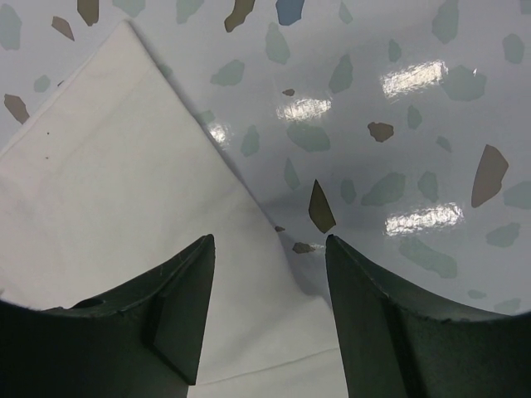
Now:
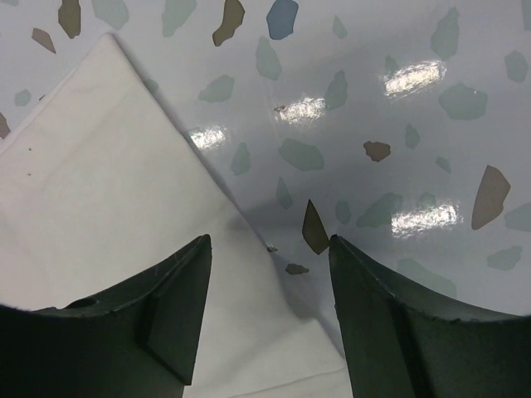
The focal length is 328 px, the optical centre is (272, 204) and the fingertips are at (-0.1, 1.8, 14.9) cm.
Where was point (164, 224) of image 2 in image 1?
[176, 206]
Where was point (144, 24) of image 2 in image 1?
[159, 11]
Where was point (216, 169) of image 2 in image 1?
[227, 151]
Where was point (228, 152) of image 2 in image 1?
[238, 135]
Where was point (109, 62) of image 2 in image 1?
[125, 48]
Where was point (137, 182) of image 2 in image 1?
[150, 165]
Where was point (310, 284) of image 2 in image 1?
[316, 263]
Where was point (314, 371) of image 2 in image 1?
[320, 347]
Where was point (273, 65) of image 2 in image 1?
[282, 49]
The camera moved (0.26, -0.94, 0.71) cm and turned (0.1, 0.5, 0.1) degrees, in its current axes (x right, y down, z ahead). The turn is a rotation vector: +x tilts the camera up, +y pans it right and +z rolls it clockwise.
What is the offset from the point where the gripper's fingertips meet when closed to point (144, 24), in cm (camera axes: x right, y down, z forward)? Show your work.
In image 1: (159, 11)
Lens distortion: small
Without the rotation = (159, 11) rotated by (-0.1, -0.5, -0.1) degrees = (156, 11)
Shift in y = 11 - 24 = -13 px
Pixels from centre = 11 - 204 = -193 px
Depth = (focal length · move down - pixels from centre · move ahead) / shift = (328 · (-0.94) - (-193) · 0.71) / (-13) = (-308.32 - (-137.03)) / (-13) = -171.29 / (-13) = 13.2 cm
Right of the camera ≈ -5.2 cm
Down from the camera ≈ -7.4 cm
From the fingertips = (right, down, depth) - fingertips = (-5.2, -7.4, 13.2) - (-0.1, 1.8, 14.9) = (-5.1, -9.2, -1.7) cm
Between the fingers? no
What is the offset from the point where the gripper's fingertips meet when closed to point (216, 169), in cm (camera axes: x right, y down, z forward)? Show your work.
In image 1: (227, 151)
Lens distortion: small
Without the rotation = (227, 151) rotated by (-0.1, -0.5, -0.1) degrees = (224, 152)
Shift in y = 152 - 169 = -17 px
Pixels from centre = 152 - 204 = -52 px
Depth = (focal length · move down - pixels from centre · move ahead) / shift = (328 · (-0.94) - (-52) · 0.71) / (-17) = (-308.32 - (-36.92)) / (-17) = -271.4 / (-17) = 16.0 cm
Right of the camera = (x - centre x) · depth / focal length = (216 - 272) · 16.0 / 328 = -2.7 cm
Down from the camera = (y - centre y) · depth / focal length = (169 - 204) · 16.0 / 328 = -1.7 cm
From the fingertips = (right, down, depth) - fingertips = (-2.7, -1.7, 16.0) - (-0.1, 1.8, 14.9) = (-2.6, -3.5, 1.1) cm
Between the fingers? no
